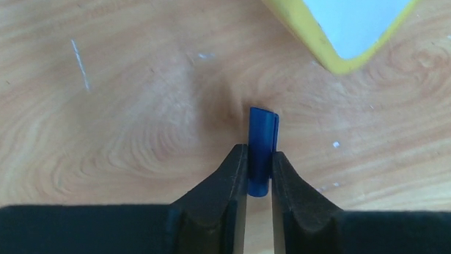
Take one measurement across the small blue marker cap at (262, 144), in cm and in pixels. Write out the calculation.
True size ≈ 4.1 cm
Endpoints: (260, 196), (264, 110)
Size in pixels = √((264 - 260)² + (196 - 110)²) = 86 px
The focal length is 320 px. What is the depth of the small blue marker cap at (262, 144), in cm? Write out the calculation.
Distance from the camera = focal length × true size / size in pixels = 320 × 4.1 / 86 = 15.3 cm
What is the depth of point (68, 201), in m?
0.154
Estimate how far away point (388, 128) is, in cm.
15.5
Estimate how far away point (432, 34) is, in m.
0.146
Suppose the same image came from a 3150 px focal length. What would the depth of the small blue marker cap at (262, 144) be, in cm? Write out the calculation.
Distance from the camera = focal length × true size / size in pixels = 3150 × 4.1 / 86 = 150.2 cm
